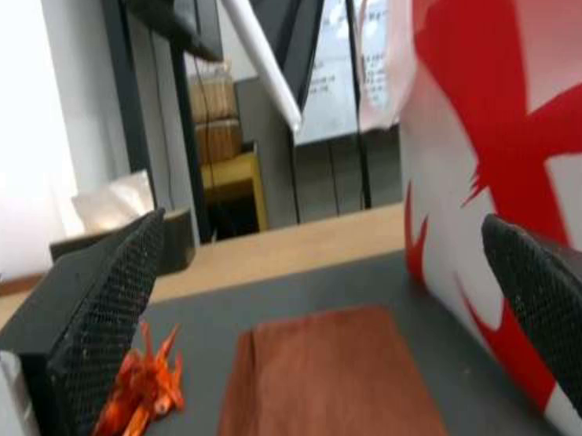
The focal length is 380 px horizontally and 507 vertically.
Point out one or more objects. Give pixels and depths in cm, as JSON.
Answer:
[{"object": "towel", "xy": [336, 383], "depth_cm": 32.0}]

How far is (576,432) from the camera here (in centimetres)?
23.0

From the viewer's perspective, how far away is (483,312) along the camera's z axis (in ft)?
1.04

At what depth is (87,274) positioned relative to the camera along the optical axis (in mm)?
87

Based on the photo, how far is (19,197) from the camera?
914 millimetres

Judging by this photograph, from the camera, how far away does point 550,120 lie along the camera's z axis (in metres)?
0.23

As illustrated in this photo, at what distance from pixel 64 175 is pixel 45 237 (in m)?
0.12

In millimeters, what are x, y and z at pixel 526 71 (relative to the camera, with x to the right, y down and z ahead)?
(146, -68, 235)

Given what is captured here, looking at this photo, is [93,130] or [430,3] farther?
[93,130]

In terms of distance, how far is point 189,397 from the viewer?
351mm

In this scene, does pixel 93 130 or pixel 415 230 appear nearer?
pixel 415 230

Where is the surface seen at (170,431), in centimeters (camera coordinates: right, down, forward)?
(-10.0, 13.2, 31.8)

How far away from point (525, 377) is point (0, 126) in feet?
3.54

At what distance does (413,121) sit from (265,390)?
0.23m

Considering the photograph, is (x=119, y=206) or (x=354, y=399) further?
(x=119, y=206)

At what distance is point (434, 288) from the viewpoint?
1.326 feet

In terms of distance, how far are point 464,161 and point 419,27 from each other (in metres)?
0.09

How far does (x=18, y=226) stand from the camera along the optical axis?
0.92 metres
